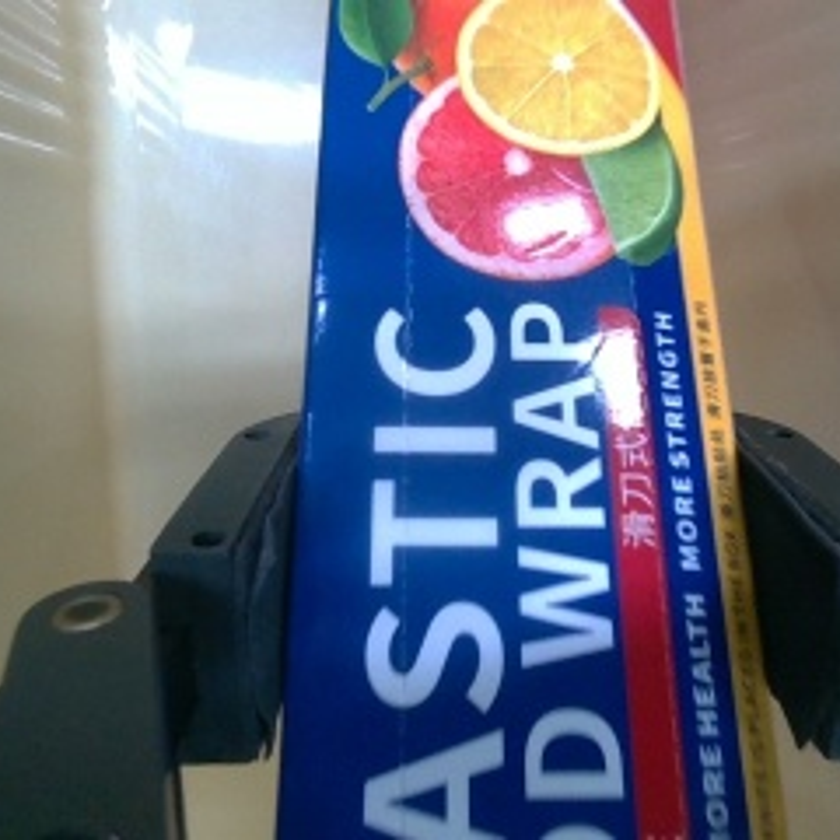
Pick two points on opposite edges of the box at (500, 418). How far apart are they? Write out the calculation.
Physical size ≈ 4.8 cm
Edge pixels: (306, 418), (729, 418)
Apparent size = 729 − 306 = 423 px
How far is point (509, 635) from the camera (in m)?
0.08
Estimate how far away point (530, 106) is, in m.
0.10
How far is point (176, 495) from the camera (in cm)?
22.3
